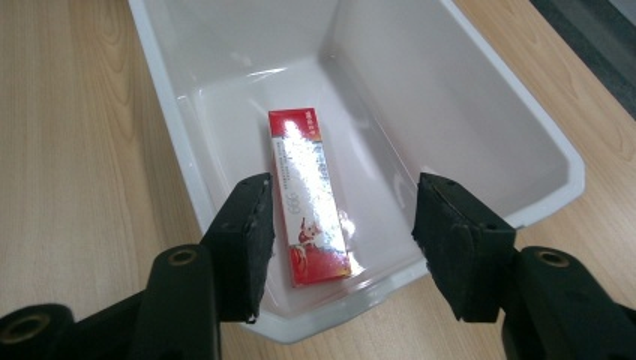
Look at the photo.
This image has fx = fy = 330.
Q1. depth from camera for the bin
A1. Close to 0.253 metres.

Q2. teleop here, will the red box fit between the pads at 0.02 metres open? Reply YES or NO.
A2. NO

Q3. Range to the red box?
A3. It's roughly 0.249 metres from the lens.

